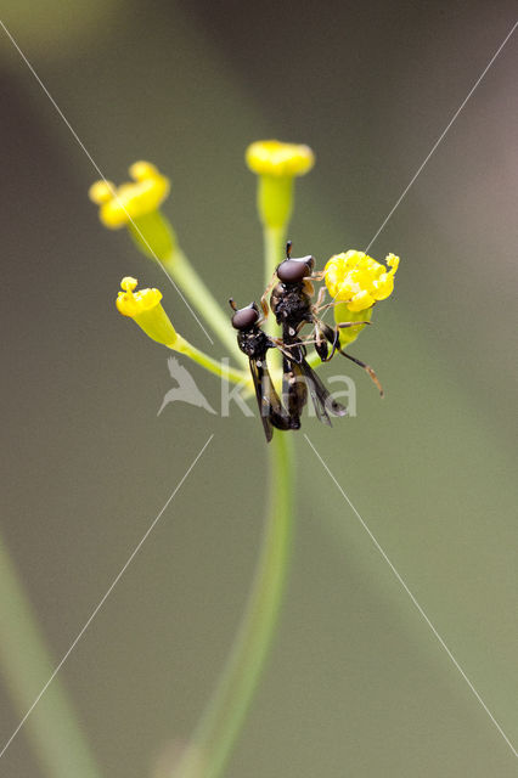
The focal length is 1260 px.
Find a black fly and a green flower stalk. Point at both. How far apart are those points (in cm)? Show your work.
Black fly: pixel (293, 348), depth ≈ 5.3 cm
Green flower stalk: pixel (159, 240), depth ≈ 5.5 cm
Offset in the image plane ≈ 0.8 cm
Depth offset = 5.5 - 5.3 = 0.2 cm
Straight-line distance = √(offset in the image plane² + depth offset²) = √(0.8² + 0.2²) = 0.8 cm
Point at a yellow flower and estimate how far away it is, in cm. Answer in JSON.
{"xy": [277, 178], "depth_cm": 5.5}
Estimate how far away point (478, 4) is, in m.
0.065
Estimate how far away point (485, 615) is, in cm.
6.2
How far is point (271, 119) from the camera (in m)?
0.065
